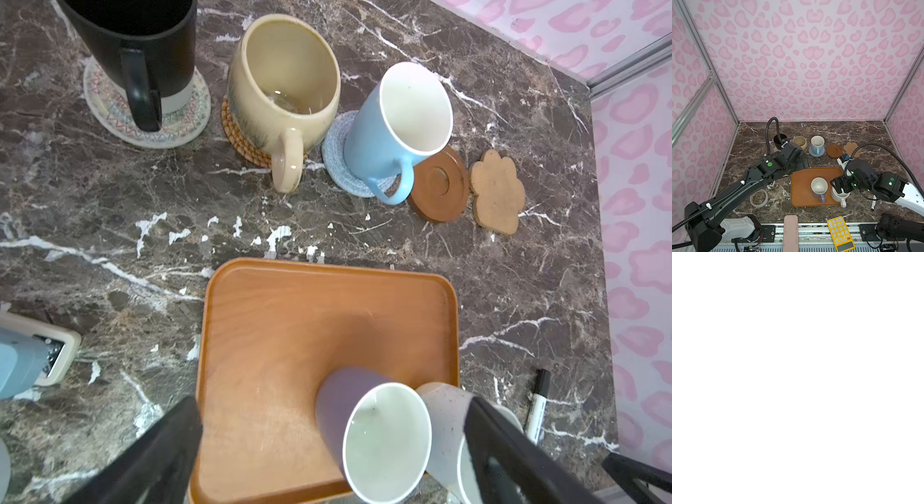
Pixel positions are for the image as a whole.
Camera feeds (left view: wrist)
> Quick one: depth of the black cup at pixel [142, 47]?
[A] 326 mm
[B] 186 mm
B
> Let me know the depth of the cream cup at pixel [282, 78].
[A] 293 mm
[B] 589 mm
A
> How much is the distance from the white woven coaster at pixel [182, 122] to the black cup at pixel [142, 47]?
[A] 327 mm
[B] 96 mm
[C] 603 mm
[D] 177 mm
B
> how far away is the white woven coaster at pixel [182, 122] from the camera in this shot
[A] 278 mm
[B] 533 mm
A
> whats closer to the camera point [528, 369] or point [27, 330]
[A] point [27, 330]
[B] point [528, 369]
A
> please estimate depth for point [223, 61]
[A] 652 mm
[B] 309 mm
B
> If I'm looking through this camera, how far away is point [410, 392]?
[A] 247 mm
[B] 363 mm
A
